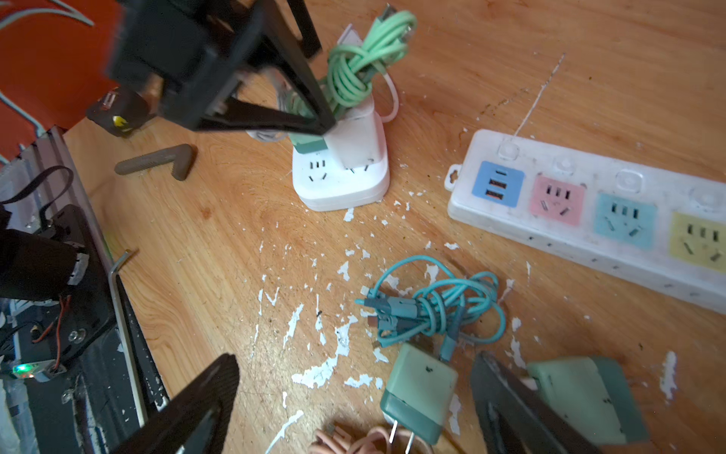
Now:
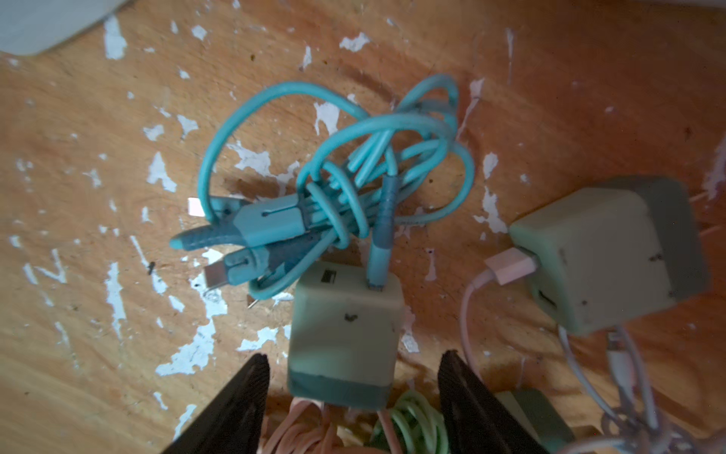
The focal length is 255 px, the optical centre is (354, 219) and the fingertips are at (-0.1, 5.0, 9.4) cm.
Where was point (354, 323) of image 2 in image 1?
[430, 374]
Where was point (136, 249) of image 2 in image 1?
[316, 301]
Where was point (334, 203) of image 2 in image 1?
[433, 309]
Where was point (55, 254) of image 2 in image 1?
[277, 289]
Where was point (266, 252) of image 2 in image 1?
[396, 319]
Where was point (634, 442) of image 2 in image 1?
out of view
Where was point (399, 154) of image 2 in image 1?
[467, 299]
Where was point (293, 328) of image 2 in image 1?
[396, 366]
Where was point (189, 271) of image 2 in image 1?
[337, 323]
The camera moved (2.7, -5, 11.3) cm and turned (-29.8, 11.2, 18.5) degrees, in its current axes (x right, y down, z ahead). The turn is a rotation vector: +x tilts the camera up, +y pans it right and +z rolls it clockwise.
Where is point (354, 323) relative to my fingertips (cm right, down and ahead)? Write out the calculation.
Same point in image 1: (430, 374)
Lens distortion: small
With the camera's turn undone = (430, 374) rotated by (29.8, -11.2, -18.5) degrees = (390, 206)
Shift in y = 206 − 323 = -117 px
Pixels from centre = 206 − 219 = -13 px
Depth = (focal length × move down − pixels from centre × move ahead) / shift = (255 × (-5) − (-13) × 11.3) / (-117) = (-1275 − (-146.9)) / (-117) = -1128.1 / (-117) = 9.6 cm
Right of the camera ≈ 0.0 cm
Down from the camera ≈ 3.7 cm
Offset = (right, down, depth) − fingertips = (0.0, 3.7, 9.6) − (-0.1, 5.0, 9.4) = (0.1, -1.3, 0.2) cm
Between the fingers? maybe
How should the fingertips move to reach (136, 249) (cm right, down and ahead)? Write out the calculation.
Same point in image 1: (316, 301)
Lens distortion: small
With the camera's turn undone = (316, 301) rotated by (29.8, -11.2, -18.5) degrees = (272, 184)
Shift in x = 272 − 136 = 136 px
Pixels from centre = 272 − 354 = -82 px
Depth = (focal length × move right − pixels from centre × move ahead) / shift = (255 × 2.7 − (-82) × 11.3) / 136 = (688.5 − (-926.6)) / 136 = 1615.1 / 136 = 11.9 cm
Right of the camera = (x − centre x) × depth / focal length = (136 − 354) × 11.9 / 255 = -10.2 cm
Down from the camera = (y − centre y) × depth / focal length = (249 − 219) × 11.9 / 255 = 1.4 cm
Offset = (right, down, depth) − fingertips = (-10.2, 1.4, 11.9) − (-0.1, 5.0, 9.4) = (-10.1, -3.6, 2.5) cm
Between the fingers? no
